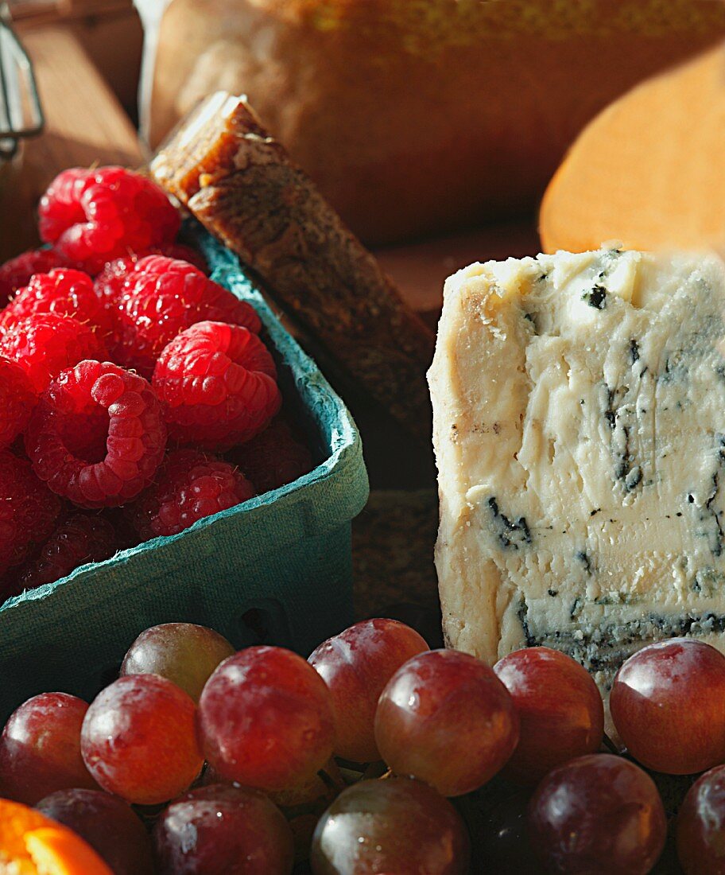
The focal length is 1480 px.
Q: Tell me which of the raspberry at x=97, y=435 and the red grape at x=447, y=722 is more distant from the lens.
A: raspberry
Q: What's the actual width across the red grape at x=447, y=722, in millimetres? Number only.
A: 19
Q: How much jaw opening does the raspberry at x=97, y=435 require, in millimetres? Number only.
A: 23
Q: Now find how far the raspberry at x=97, y=435 is from the red grape at x=447, y=722. Measure in millimetres. Number only.
A: 91
